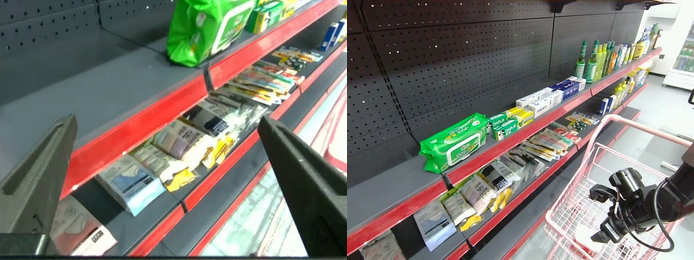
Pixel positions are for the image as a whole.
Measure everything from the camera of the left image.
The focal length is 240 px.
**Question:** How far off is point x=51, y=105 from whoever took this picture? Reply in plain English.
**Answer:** It's about 32 cm away.

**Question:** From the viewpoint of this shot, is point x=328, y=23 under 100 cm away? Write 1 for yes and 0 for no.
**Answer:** 0

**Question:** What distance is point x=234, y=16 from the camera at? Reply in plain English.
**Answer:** The camera is 40 cm from point x=234, y=16.

